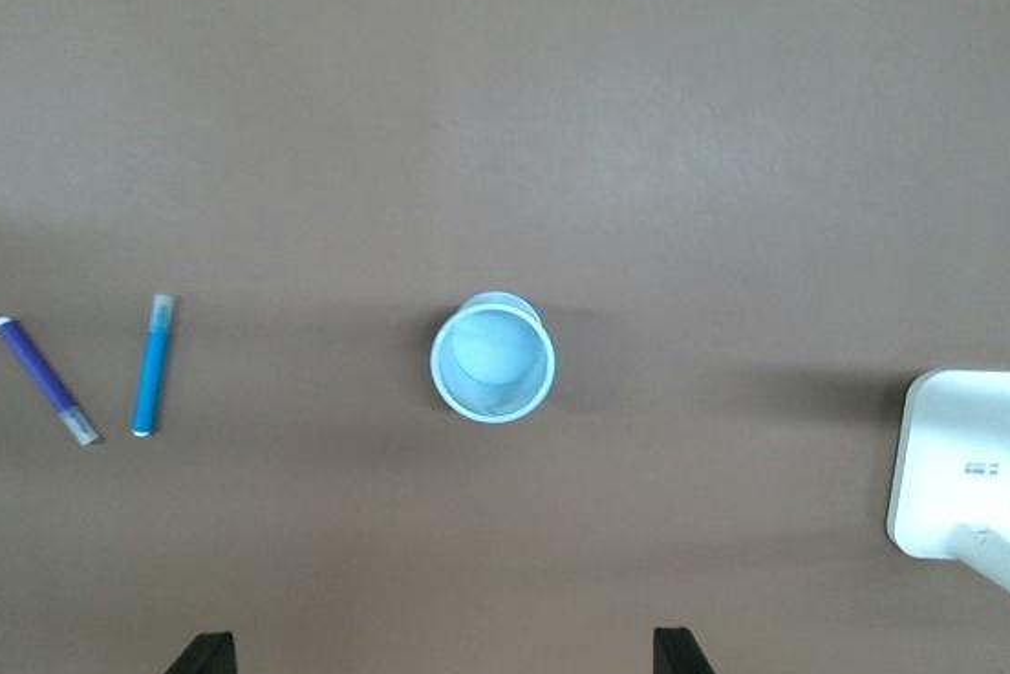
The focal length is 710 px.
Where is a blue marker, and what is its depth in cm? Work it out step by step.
Location: (165, 303)
Opposite edges: (141, 437), (165, 294)
Size in pixels = √((165 - 141)² + (437 - 294)²) = 145 px
Real size ≈ 13.2 cm
Distance from the camera = focal length × real size / size in pixels = 710 × 13.2 / 145 = 64.6 cm
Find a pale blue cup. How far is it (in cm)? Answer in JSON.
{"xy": [494, 348], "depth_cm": 60.6}
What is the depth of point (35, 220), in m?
0.612
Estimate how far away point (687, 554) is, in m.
0.648
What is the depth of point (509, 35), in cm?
55.9
